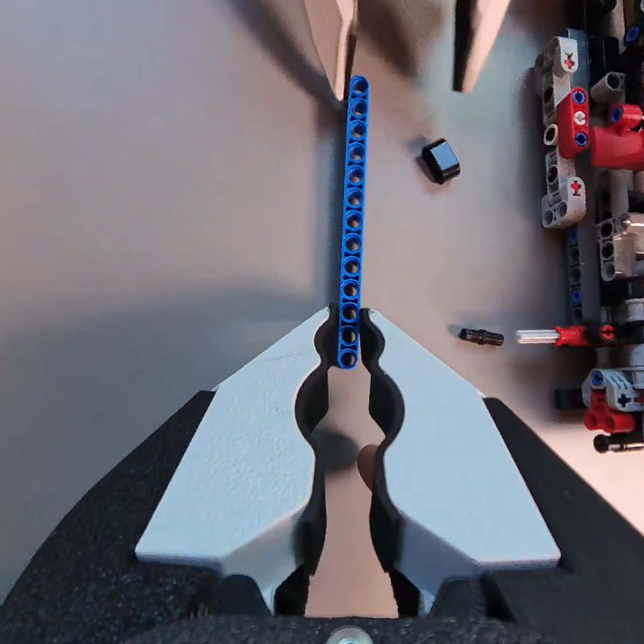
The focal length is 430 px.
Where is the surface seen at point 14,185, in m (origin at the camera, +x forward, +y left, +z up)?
(0.147, 0.096, 0.041)

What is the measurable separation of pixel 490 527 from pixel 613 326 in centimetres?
11.4

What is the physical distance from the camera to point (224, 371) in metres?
0.149

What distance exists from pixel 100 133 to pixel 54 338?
69mm

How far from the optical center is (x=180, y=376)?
0.147m

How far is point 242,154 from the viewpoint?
0.160 metres

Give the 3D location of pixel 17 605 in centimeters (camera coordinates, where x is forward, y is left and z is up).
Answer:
(5.8, 4.0, -3.8)

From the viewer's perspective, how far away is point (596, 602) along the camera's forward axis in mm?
53

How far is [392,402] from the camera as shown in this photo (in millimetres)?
96

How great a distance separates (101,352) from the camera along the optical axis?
14.4 cm

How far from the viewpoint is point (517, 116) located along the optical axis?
0.588 ft

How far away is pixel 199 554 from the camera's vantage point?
63mm

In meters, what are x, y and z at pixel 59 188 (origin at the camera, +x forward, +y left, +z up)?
(0.149, 0.083, 0.042)

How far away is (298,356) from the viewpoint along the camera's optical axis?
108 mm
